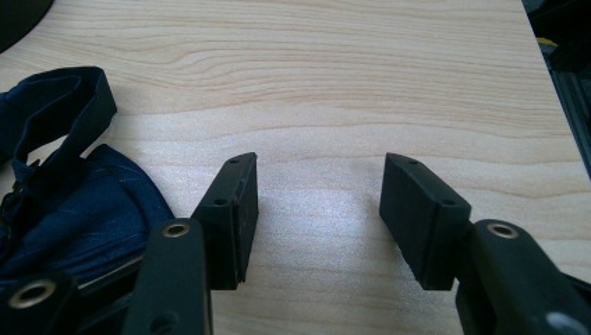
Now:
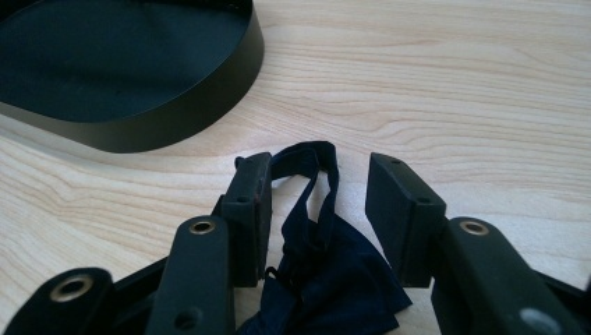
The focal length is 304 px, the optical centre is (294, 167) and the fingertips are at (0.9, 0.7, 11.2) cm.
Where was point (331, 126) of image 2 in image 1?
[124, 62]
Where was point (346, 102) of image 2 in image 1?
[146, 38]
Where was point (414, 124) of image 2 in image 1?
[215, 54]
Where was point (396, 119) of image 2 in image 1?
[197, 50]
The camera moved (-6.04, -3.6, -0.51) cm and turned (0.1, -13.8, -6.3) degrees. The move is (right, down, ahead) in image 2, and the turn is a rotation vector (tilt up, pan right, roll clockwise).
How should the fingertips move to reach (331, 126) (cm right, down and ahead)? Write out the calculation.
In image 1: (124, 62)
Lens distortion: small
Without the rotation = (124, 62) rotated by (-0.1, 13.8, 6.3) degrees = (221, 60)
Parallax in x = 221 - 331 = -110 px
Pixels from centre = 221 - 294 = -73 px
Depth = (focal length * move right - pixels from centre * move ahead) / parallax = (304 * (-6.04) - (-73) * (-0.51)) / (-110) = (-1836.16 - 37.23) / (-110) = -1873.39 / (-110) = 17.0 cm
Right of the camera = (x - centre x) * depth / focal length = (331 - 294) * 17.0 / 304 = 2.1 cm
Down from the camera = (y - centre y) * depth / focal length = (126 - 167) * 17.0 / 304 = -2.3 cm
Offset = (right, down, depth) - fingertips = (2.1, -2.3, 17.0) - (0.9, 0.7, 11.2) = (1.2, -3.0, 5.8) cm
Would closing now pinch that exact spot? no
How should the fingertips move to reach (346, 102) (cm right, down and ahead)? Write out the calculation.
In image 1: (146, 38)
Lens distortion: small
Without the rotation = (146, 38) rotated by (-0.1, 13.8, 6.3) degrees = (242, 38)
Parallax in x = 242 - 346 = -104 px
Pixels from centre = 242 - 294 = -52 px
Depth = (focal length * move right - pixels from centre * move ahead) / parallax = (304 * (-6.04) - (-52) * (-0.51)) / (-104) = (-1836.16 - 26.52) / (-104) = -1862.68 / (-104) = 17.9 cm
Right of the camera = (x - centre x) * depth / focal length = (346 - 294) * 17.9 / 304 = 3.1 cm
Down from the camera = (y - centre y) * depth / focal length = (102 - 167) * 17.9 / 304 = -3.8 cm
Offset = (right, down, depth) - fingertips = (3.1, -3.8, 17.9) - (0.9, 0.7, 11.2) = (2.2, -4.5, 6.7) cm
Would closing now pinch that exact spot? no
